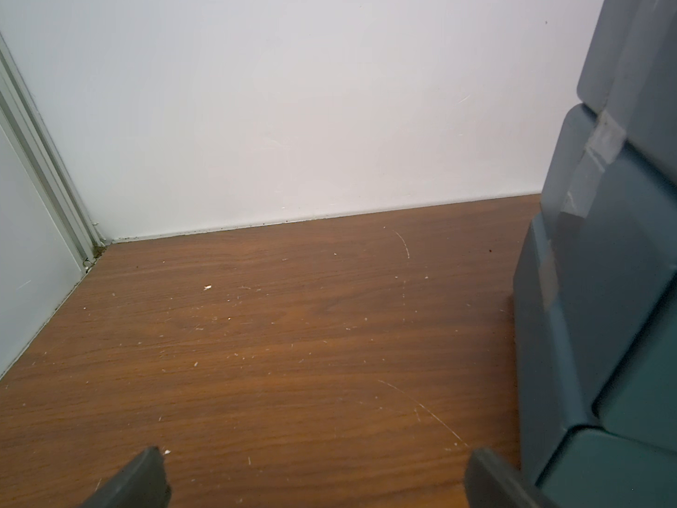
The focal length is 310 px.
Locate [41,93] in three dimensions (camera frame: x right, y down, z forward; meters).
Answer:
(-0.381, -0.191, 0.383)

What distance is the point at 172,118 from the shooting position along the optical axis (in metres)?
0.422

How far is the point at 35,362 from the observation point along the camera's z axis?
10.31 inches

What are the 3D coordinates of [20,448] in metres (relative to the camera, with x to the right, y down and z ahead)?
(-0.229, 0.130, 0.197)

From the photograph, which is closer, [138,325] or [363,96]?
[138,325]

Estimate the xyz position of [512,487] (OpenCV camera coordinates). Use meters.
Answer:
(0.040, 0.051, 0.073)

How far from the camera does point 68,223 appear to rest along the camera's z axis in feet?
1.345

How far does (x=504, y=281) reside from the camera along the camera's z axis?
1.124 feet

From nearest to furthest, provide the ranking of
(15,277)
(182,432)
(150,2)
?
(182,432), (15,277), (150,2)

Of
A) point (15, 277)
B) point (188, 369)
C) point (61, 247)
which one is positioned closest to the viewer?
point (188, 369)

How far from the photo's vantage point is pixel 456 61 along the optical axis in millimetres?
442

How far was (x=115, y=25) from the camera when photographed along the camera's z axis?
368 mm

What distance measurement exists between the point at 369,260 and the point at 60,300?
16.03 inches

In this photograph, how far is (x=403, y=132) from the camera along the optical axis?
0.475m

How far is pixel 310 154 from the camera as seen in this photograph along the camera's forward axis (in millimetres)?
469

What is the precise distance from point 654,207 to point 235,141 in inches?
17.32

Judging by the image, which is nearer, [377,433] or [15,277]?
[377,433]

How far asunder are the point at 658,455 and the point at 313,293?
10.33 inches

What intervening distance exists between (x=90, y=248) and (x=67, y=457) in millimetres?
333

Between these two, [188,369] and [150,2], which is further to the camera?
[150,2]

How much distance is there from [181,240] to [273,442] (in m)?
0.328

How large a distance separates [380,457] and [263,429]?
0.266 ft

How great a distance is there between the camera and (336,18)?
399 mm
